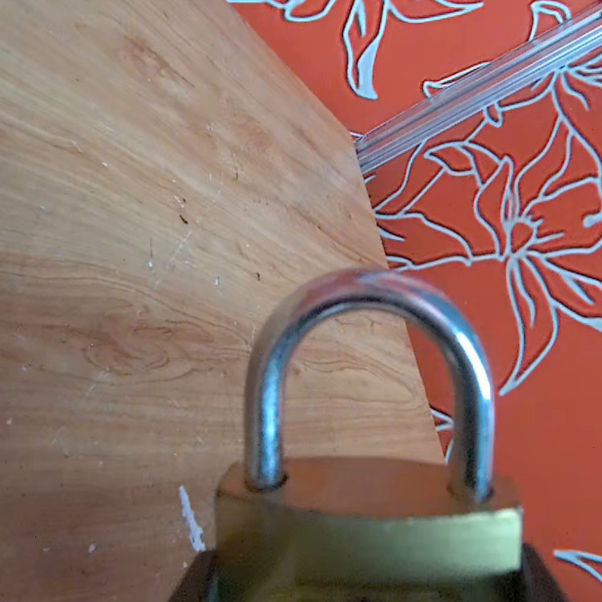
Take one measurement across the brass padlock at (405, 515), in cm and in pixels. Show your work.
Actual size ≈ 4.7 cm
Opposite edges: (216, 515), (520, 515)
Size in pixels = 520 - 216 = 304 px
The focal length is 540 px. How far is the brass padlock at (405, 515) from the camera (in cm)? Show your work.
Depth = focal length * actual size / size in pixels = 540 * 4.7 / 304 = 8.3 cm
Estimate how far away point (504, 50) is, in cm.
69.9
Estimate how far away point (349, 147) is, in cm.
69.1
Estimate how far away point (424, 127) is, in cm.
75.3
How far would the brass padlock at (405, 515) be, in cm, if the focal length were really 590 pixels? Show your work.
Depth = focal length * actual size / size in pixels = 590 * 4.7 / 304 = 9.1 cm
